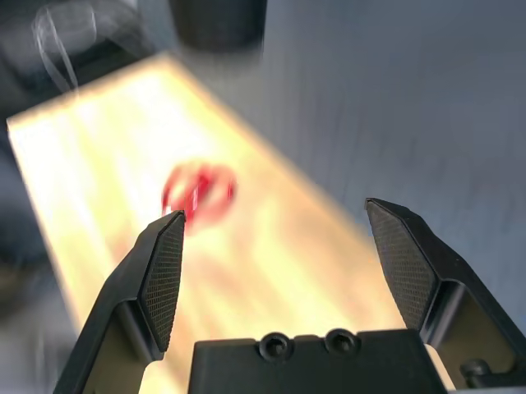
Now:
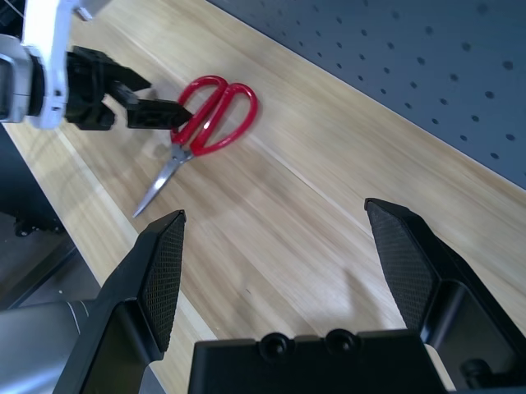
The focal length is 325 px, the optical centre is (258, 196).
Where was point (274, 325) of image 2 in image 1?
hidden
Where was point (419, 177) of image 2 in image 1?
[349, 279]
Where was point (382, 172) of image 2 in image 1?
[323, 270]
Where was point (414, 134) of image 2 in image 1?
[350, 245]
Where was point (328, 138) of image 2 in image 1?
[286, 235]
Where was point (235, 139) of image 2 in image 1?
[213, 221]
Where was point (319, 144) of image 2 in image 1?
[279, 238]
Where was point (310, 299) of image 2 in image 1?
hidden
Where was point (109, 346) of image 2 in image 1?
on the gripper
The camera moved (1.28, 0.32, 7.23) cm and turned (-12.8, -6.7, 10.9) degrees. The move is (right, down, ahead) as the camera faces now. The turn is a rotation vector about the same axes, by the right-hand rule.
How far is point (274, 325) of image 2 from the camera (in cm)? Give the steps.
In image 1: hidden, so can't triangulate
Estimated depth ≈ 24.4 cm
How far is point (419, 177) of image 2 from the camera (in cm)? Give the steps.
In image 1: (349, 279)
Lens distortion: small
With the camera's turn undone = (349, 279) rotated by (12.8, 6.7, -10.9) degrees = (396, 184)
Disparity in x = 396 − 419 = -23 px
Pixels from centre = 396 − 258 = 138 px
Depth = (focal length × move right − pixels from centre × move ahead) / disparity = (325 × 1.28 − 138 × 7.23) / (-23) = (416 − 997.74) / (-23) = -581.74 / (-23) = 25.3 cm
